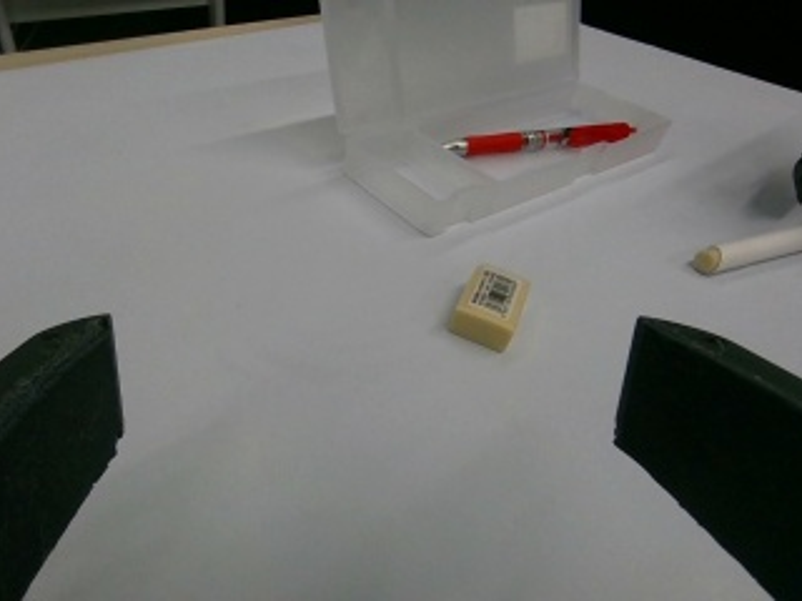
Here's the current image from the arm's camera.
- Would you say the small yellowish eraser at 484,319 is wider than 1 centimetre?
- Yes
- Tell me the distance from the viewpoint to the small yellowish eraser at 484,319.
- Approx. 7.9 inches
